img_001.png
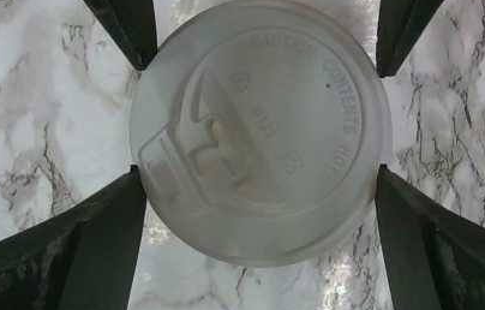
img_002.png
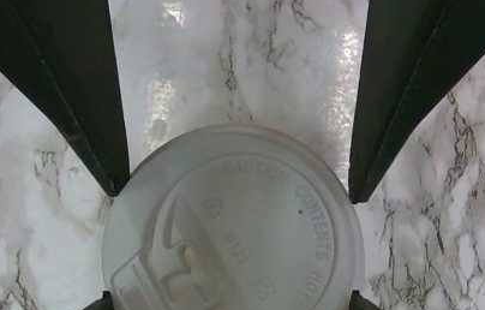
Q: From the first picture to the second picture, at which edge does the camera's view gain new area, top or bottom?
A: Top.
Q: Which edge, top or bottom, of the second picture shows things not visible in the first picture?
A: Top.
